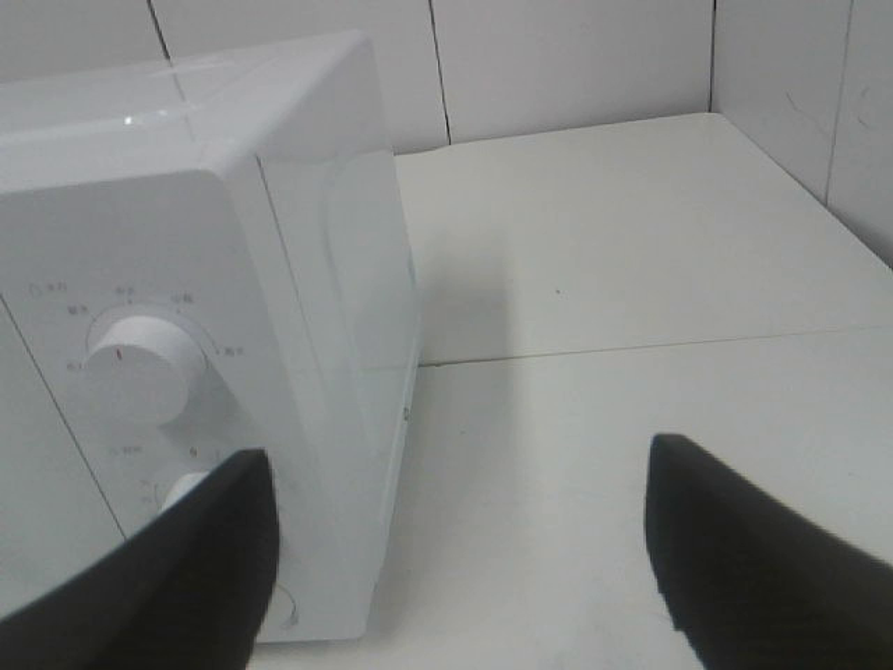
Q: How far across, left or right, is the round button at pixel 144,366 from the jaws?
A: 0.101 meters left
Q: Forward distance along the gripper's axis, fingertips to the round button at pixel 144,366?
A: roughly 0.118 meters
